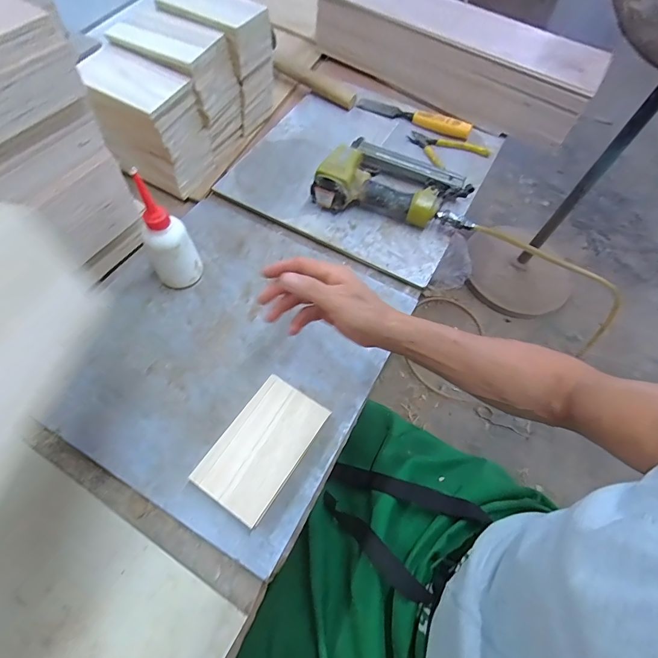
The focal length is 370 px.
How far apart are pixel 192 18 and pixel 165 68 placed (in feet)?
0.365

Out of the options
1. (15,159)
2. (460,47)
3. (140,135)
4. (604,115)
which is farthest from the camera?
(604,115)

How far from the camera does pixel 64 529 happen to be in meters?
0.388

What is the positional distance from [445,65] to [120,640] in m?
0.960

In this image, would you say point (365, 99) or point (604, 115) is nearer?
point (365, 99)

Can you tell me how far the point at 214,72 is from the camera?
55.4cm

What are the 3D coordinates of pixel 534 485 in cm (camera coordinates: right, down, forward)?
(60.8, 46.4, 109.9)

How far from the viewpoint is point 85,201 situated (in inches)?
18.15

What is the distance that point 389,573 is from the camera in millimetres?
401

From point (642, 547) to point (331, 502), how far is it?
0.444 meters

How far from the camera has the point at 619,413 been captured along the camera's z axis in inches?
11.53

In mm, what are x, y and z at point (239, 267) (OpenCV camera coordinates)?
(-136, -94, 566)

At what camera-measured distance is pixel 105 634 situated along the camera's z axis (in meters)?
0.352

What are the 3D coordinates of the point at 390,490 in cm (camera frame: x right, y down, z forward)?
(8.1, 21.1, 48.6)

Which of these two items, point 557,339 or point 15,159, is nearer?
point 15,159

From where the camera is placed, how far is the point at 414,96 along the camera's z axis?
0.787 meters

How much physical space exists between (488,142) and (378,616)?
77.6 cm

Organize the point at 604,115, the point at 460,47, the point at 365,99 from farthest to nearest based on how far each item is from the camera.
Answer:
the point at 604,115 > the point at 365,99 > the point at 460,47

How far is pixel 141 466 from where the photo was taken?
423 millimetres

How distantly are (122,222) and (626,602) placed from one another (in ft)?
1.961

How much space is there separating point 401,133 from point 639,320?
49.80 inches

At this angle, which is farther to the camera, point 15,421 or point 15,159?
point 15,421

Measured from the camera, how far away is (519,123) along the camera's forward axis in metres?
0.709
